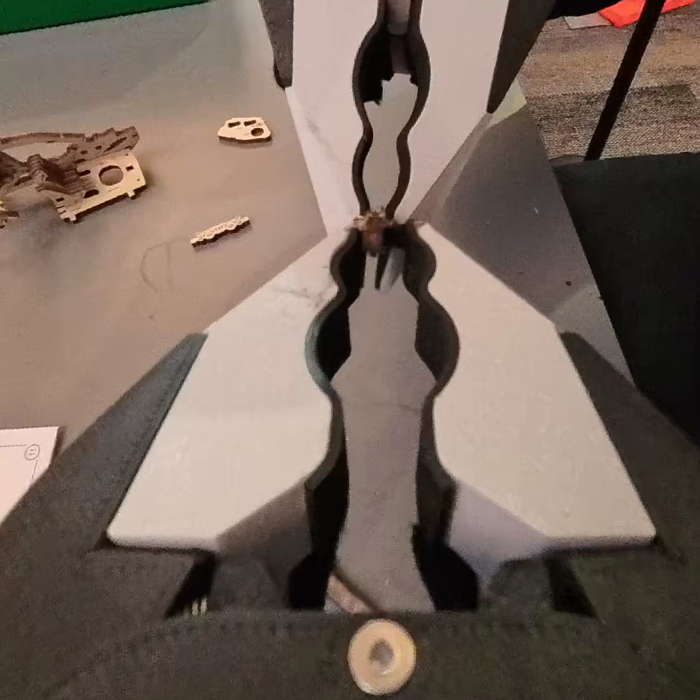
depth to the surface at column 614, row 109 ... 89 cm
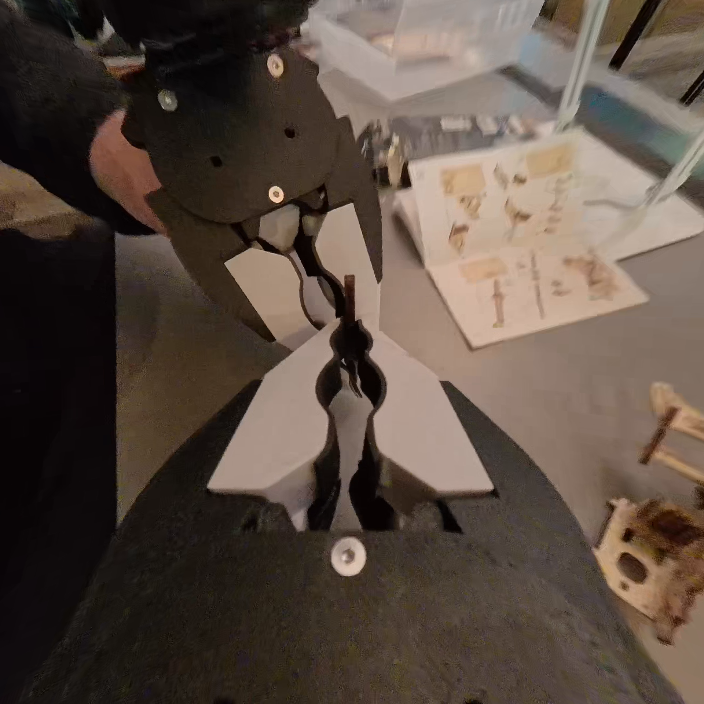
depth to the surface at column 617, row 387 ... 22 cm
